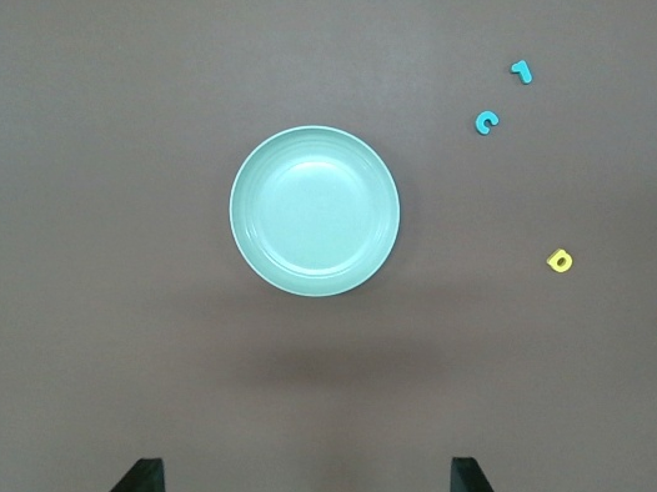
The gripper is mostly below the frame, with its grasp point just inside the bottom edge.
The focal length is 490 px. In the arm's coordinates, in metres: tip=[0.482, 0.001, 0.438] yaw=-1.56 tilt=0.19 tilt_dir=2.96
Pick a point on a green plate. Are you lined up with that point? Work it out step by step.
Green plate: at (316, 210)
Spot straight below the gripper: (343, 240)
Error right in the picture ~ -0.032 m
Error up in the picture ~ 0.036 m
Picture right, in the arm's axes = (cos(yaw), sin(yaw)) = (cos(-1.56), sin(-1.56)) = (0.011, -1.000)
Picture up, in the arm's axes = (-sin(yaw), cos(yaw)) = (1.000, 0.011)
Move = error right * picture right + error up * picture up = -0.032 * (0.011, -1.000) + 0.036 * (1.000, 0.011) = (0.036, 0.032) m
New position = tip + move = (0.482, 0.001) + (0.036, 0.032) = (0.518, 0.033) m
Distance to move = sqrt(0.036**2 + 0.032**2) = 0.048 m
Lined up (within 0.02 m)? 0.048 >= 0.02, so no
